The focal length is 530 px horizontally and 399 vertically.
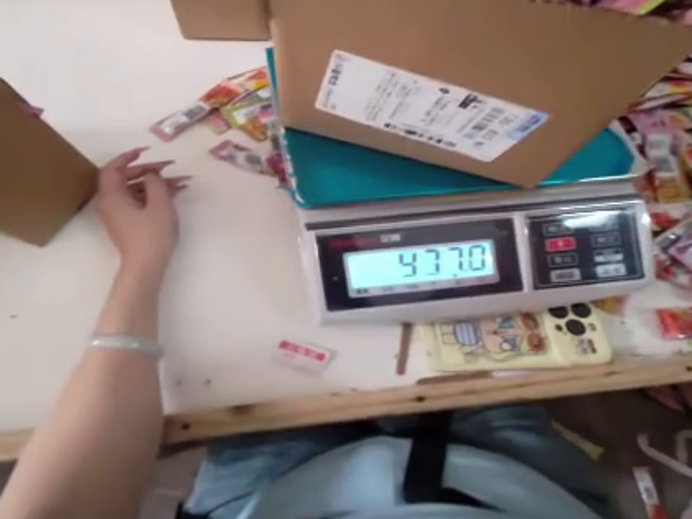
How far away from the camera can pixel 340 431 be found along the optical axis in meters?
0.497

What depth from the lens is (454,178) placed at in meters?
0.411

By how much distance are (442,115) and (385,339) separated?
0.810ft

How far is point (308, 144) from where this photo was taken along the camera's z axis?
408 mm

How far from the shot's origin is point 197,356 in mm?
438

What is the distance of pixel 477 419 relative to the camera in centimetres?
46.7

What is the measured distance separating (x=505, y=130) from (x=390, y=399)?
26.1 centimetres

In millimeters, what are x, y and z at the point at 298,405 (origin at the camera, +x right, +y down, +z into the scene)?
(-36, 135, 398)

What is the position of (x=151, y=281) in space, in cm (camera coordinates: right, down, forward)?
(-15.7, 2.2, 41.6)

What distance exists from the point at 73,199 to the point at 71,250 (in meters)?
0.066

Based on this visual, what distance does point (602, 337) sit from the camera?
459mm

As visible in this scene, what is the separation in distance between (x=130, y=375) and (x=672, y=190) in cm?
51.5

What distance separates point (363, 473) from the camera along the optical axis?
38.5cm

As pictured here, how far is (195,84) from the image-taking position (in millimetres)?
593

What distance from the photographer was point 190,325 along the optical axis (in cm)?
45.1

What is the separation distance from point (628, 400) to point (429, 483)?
3.362 feet

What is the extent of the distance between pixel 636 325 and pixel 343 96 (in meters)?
0.361

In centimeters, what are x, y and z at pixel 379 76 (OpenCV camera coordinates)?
(1.9, -13.9, 28.6)
